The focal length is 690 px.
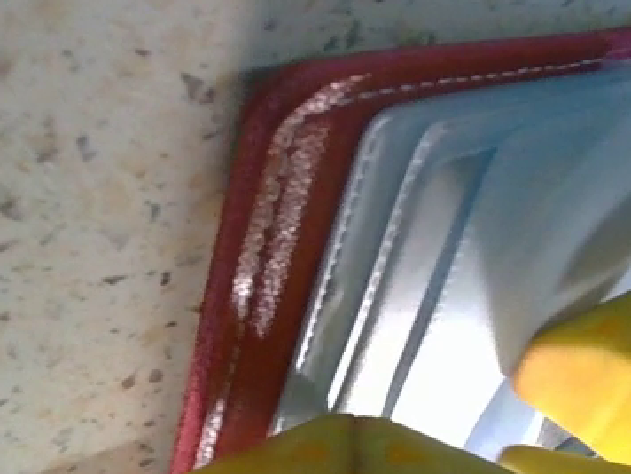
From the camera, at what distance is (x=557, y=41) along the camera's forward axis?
8.8cm

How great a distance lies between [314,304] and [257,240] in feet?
0.046

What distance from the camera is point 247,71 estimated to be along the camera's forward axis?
61mm

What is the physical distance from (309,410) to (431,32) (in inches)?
2.01

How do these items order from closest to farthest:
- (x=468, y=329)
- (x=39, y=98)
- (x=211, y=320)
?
(x=39, y=98) < (x=211, y=320) < (x=468, y=329)

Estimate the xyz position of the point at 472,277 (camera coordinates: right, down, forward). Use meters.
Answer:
(0.023, 0.006, 0.101)

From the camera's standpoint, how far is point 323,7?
0.062 m

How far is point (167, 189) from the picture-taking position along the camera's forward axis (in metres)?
0.064

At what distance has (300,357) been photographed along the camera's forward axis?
0.279ft

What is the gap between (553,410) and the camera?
0.136 metres

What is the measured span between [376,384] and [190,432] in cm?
2.9

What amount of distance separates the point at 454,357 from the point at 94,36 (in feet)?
0.267

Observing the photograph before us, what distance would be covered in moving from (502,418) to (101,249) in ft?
0.351

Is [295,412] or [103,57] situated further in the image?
[295,412]

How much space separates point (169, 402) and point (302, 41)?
1.80 inches

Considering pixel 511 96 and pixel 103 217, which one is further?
pixel 511 96

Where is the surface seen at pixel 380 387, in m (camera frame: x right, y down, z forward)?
(0.010, 0.022, 0.102)

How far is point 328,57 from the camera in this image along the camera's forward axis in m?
0.066

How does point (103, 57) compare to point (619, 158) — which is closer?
point (103, 57)

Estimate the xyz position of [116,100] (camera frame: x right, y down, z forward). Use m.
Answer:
(-0.016, -0.011, 0.055)

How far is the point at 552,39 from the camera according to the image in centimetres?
8.7

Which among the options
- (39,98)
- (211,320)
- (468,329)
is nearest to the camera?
(39,98)

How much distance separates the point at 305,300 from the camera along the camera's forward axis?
0.080 metres
